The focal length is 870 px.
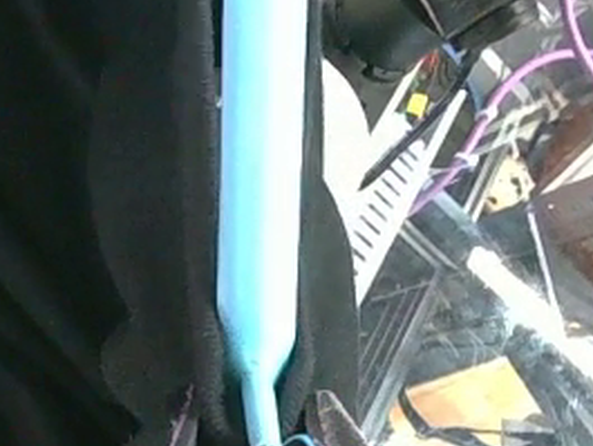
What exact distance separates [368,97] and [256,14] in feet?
1.420

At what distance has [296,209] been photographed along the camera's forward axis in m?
0.131

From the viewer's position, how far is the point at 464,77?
61.1 cm

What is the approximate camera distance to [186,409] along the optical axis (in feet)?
0.413

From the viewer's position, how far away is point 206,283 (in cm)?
13.3

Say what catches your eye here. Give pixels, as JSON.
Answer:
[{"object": "hanger", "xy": [265, 81]}]

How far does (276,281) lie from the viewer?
5.14 inches

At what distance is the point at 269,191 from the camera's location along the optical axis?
12.8 centimetres

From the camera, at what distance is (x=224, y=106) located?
128 millimetres

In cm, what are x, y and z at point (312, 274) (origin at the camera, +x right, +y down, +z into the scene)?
(0.3, 0.9, 14.8)

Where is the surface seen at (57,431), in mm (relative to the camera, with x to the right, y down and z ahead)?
(-73, 63, 257)

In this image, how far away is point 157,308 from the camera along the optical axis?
0.512 feet
